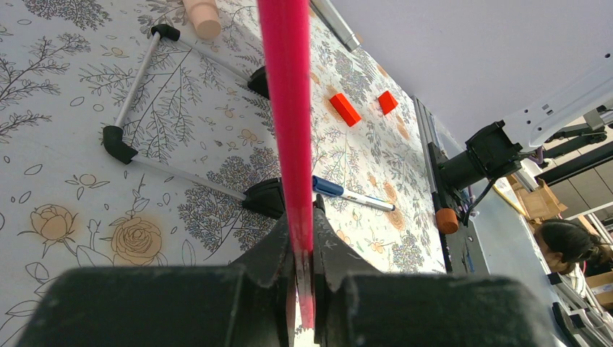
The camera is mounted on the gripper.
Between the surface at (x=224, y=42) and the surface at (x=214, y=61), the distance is 4.4 cm.
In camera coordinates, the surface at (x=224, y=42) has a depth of 34.2 cm.
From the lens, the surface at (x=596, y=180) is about 363.0 cm away.
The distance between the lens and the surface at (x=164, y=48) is 27.2 cm.
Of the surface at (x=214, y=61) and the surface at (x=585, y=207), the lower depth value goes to the surface at (x=214, y=61).
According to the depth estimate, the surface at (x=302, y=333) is 21.6 cm from the camera.
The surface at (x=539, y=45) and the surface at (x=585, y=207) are 395.9 cm apart.
